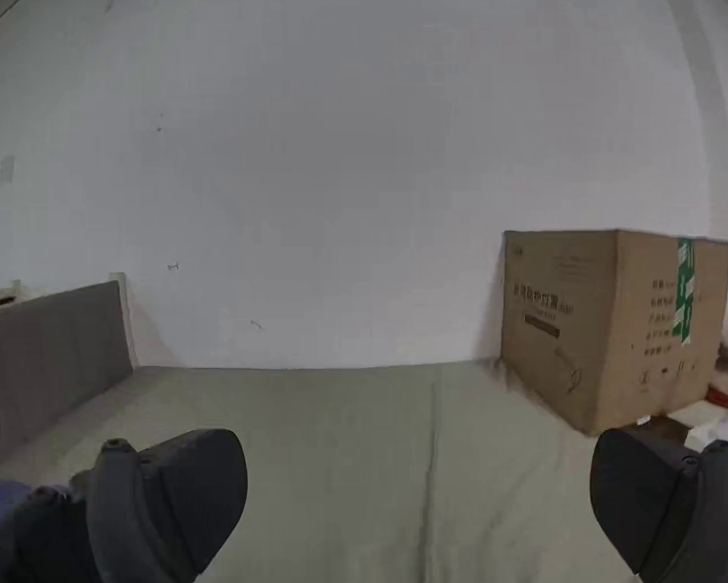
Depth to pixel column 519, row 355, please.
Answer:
1.003 m.
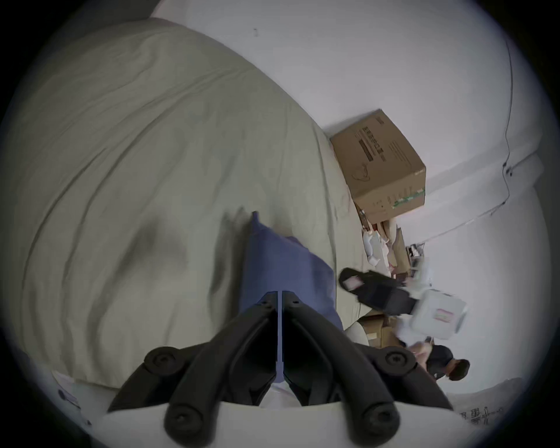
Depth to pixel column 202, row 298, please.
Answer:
0.149 m.
